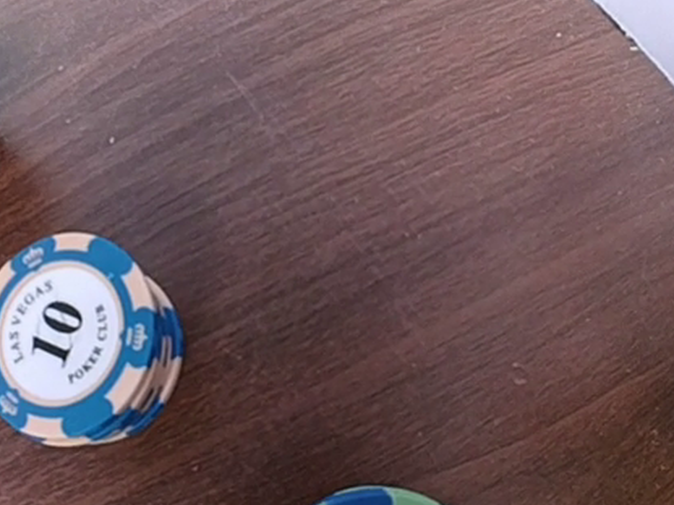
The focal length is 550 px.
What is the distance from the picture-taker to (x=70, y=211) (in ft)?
0.407

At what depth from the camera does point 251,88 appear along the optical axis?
0.138 meters

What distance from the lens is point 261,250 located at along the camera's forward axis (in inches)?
4.76

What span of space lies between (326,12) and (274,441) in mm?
116

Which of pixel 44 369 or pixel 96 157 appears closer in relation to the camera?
pixel 44 369

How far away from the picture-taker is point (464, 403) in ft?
0.357

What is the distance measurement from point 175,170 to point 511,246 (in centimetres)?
8.1

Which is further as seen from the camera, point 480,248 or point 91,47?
point 91,47

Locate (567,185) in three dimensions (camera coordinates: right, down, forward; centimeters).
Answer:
(5.8, -1.8, 12.9)

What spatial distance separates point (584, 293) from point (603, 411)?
2.8 cm

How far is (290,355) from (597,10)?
146 millimetres

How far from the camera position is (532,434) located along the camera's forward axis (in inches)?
4.19

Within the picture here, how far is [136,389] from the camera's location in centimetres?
9.0

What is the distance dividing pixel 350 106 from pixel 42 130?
0.273 ft

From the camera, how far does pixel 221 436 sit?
106 millimetres

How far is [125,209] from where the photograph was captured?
0.408 feet

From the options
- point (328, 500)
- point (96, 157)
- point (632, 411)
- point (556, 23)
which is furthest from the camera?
point (556, 23)

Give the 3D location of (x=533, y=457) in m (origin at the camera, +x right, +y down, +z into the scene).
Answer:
(0.041, 0.043, 0.105)

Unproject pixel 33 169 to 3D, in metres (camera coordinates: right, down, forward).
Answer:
(-0.080, -0.023, 0.129)

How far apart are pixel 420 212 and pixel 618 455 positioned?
7.2 centimetres

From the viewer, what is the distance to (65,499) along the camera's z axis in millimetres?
99

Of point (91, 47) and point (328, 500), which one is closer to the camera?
point (328, 500)

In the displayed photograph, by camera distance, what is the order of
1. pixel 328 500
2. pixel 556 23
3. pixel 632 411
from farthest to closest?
1. pixel 556 23
2. pixel 632 411
3. pixel 328 500
